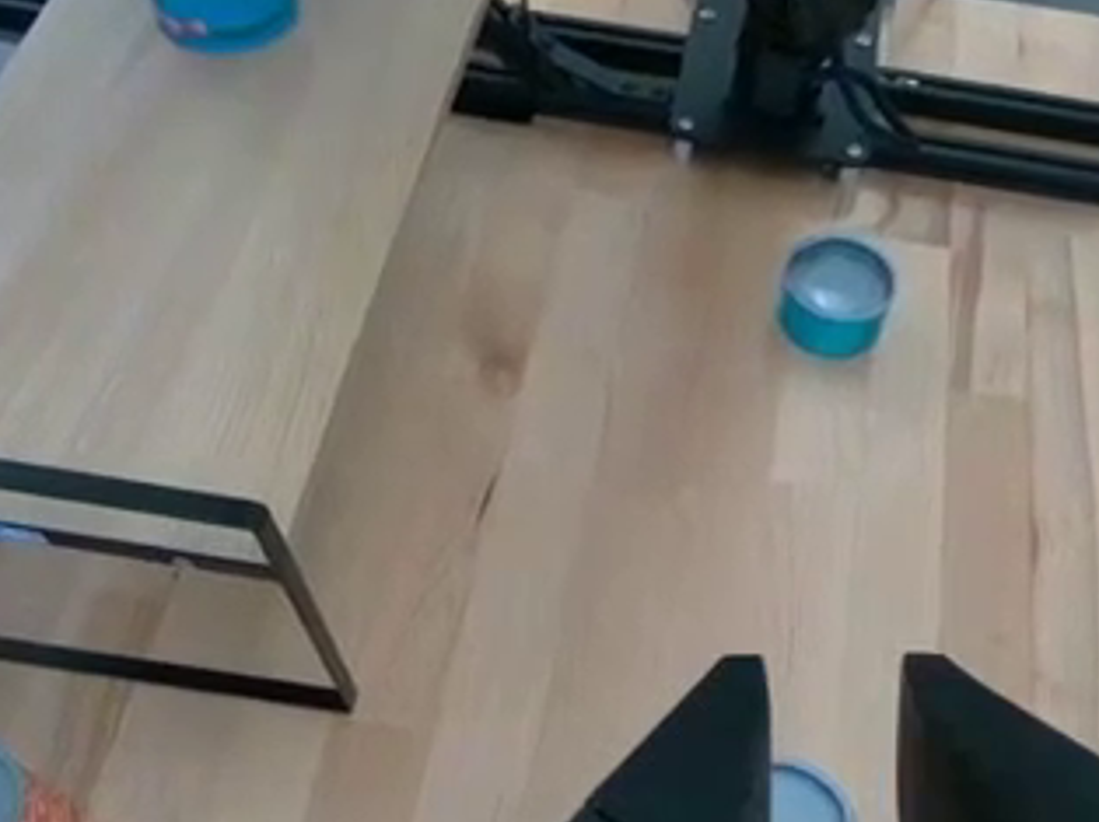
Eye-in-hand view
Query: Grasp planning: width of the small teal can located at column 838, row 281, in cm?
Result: roughly 6.2cm
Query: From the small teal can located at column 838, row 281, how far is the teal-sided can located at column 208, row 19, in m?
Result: Looks like 0.344m.
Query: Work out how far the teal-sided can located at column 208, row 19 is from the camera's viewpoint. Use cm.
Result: Looks like 50.5cm.
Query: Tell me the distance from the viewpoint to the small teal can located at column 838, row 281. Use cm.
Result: It's 64.5cm away.
